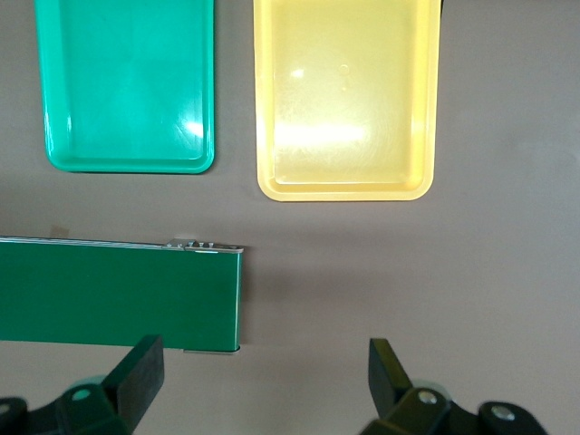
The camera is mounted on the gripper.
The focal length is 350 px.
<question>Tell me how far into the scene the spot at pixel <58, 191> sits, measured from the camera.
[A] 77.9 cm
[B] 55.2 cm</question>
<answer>[B] 55.2 cm</answer>
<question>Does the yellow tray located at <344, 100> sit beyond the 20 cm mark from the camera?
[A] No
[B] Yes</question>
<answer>[B] Yes</answer>
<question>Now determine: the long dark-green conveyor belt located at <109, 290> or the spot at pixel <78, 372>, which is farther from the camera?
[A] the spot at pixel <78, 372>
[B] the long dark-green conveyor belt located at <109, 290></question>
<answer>[A] the spot at pixel <78, 372></answer>
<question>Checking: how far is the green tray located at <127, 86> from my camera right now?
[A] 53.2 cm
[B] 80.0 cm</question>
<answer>[A] 53.2 cm</answer>
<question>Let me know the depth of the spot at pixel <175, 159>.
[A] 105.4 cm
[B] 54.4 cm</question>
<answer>[B] 54.4 cm</answer>
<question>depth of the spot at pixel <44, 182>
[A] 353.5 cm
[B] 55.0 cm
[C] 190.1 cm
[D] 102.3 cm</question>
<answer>[B] 55.0 cm</answer>
